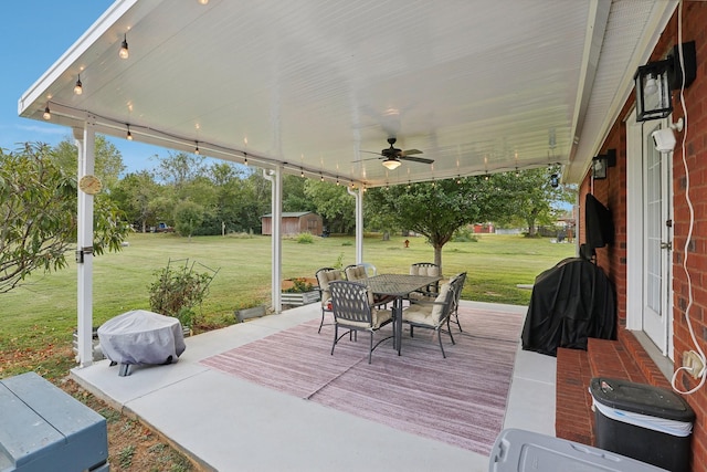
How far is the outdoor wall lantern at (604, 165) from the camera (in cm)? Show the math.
Edges: (606, 151), (606, 178)
Real size ≈ 29.6 cm
Apparent size = 178 − 151 = 27 px
Focal length ≈ 340 px
Distance from the camera = focal length × real size ÷ apparent size = 340 × 29.6 ÷ 27 = 372.7 cm
